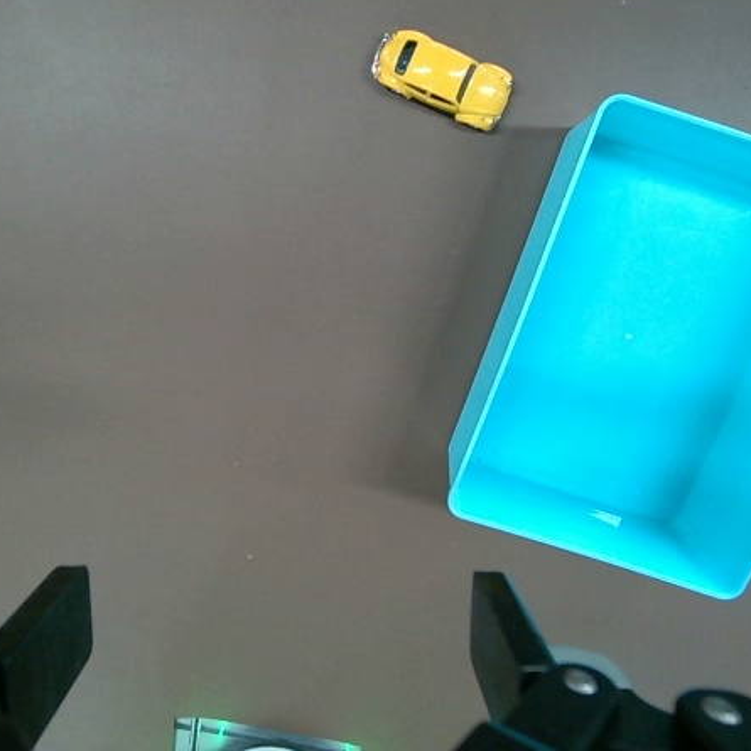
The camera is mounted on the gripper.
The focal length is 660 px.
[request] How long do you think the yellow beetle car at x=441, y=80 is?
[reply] About 10.9 cm.
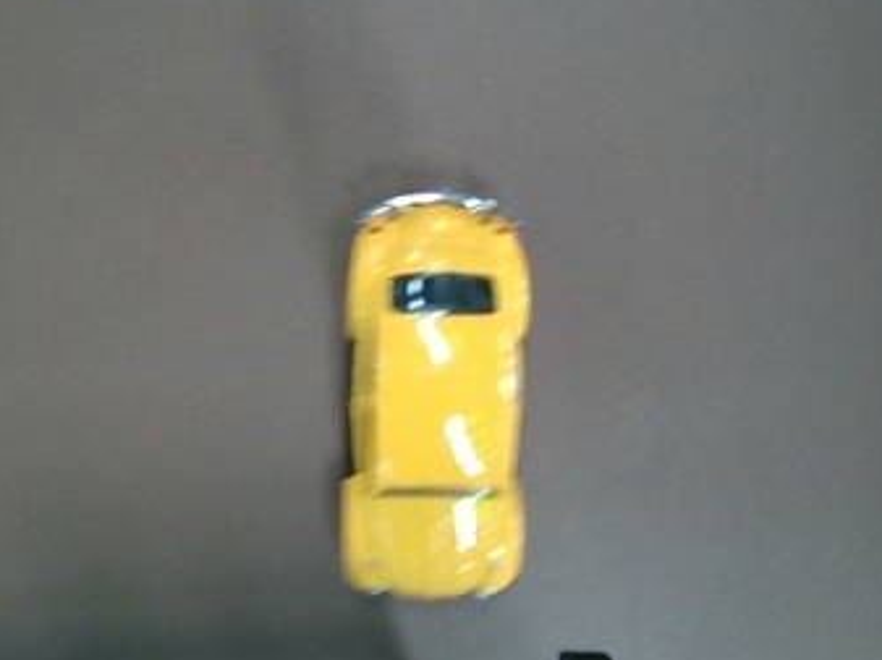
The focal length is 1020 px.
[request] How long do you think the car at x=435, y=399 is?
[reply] About 10.7 cm.
